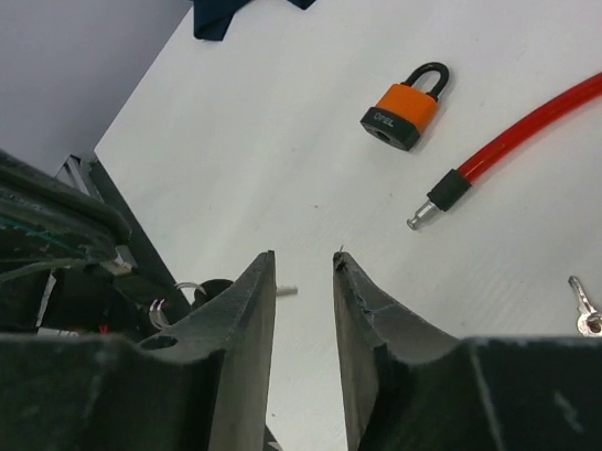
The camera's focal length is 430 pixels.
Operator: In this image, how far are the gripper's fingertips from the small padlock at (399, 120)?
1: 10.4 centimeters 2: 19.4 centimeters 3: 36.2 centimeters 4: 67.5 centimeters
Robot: 2
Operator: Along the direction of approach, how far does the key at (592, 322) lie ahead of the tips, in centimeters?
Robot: 1.4 centimeters.
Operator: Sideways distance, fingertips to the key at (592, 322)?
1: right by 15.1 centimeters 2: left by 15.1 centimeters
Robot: 1
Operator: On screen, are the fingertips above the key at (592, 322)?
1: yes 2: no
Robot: 1
